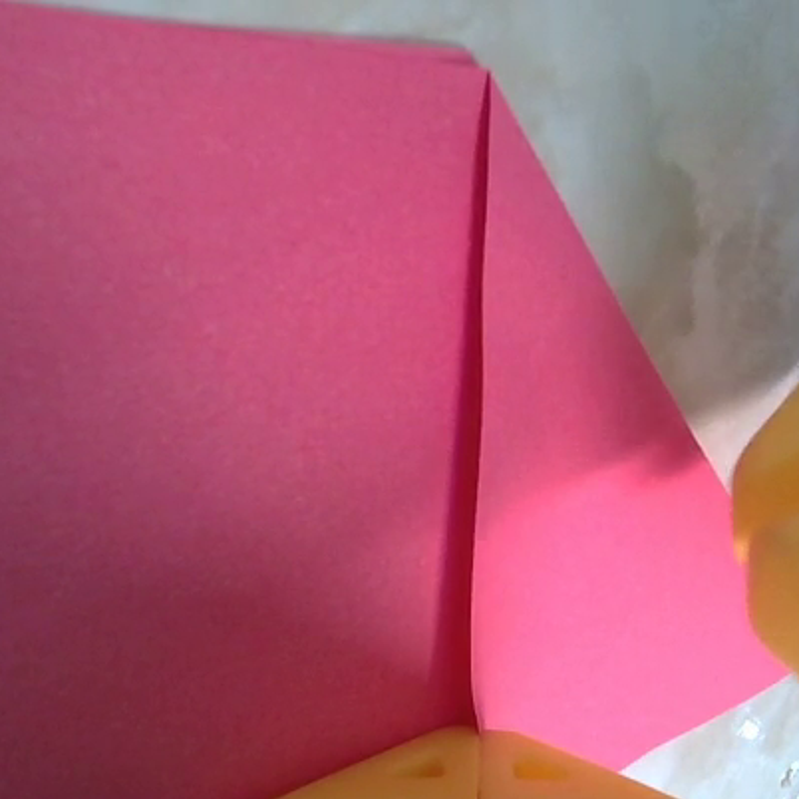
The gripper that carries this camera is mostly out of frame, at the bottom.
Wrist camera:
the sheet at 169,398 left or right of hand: left
